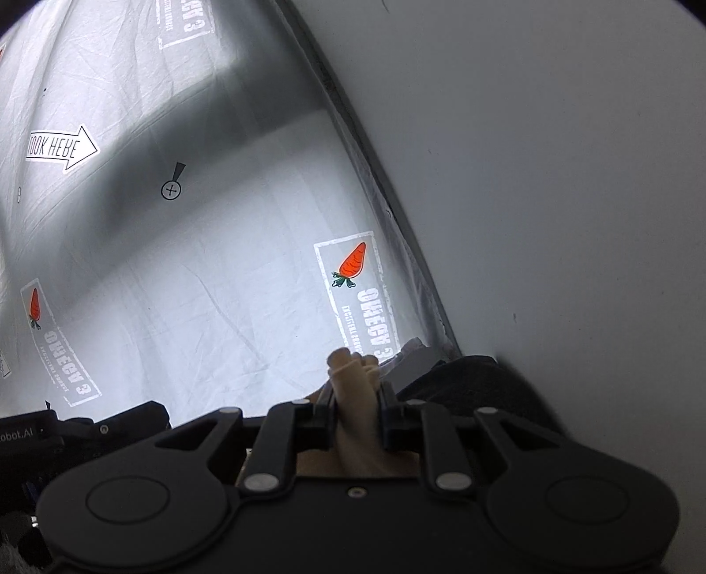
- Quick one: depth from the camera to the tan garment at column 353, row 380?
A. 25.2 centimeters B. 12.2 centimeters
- B
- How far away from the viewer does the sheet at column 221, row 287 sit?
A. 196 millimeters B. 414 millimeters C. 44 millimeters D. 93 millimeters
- B
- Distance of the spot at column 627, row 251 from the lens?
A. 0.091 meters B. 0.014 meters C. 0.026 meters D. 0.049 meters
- A
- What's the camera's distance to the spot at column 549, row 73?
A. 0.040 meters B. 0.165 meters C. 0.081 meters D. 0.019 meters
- C
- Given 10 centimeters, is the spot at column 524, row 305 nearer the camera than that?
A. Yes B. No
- B
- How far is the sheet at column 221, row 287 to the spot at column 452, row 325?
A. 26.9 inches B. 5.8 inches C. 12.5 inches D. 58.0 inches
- C
